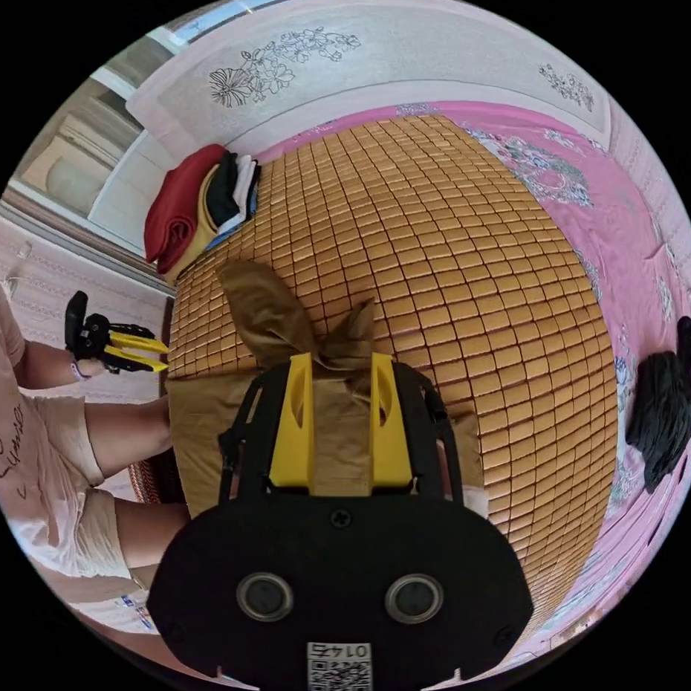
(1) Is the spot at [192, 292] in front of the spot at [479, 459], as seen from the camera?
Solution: no
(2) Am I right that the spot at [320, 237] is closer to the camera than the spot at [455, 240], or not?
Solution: no
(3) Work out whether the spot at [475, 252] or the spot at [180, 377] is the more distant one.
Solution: spot at [180, 377]
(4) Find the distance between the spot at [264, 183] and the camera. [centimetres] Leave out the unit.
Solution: 40.7
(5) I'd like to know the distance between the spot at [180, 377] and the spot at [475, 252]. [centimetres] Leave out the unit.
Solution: 58.0
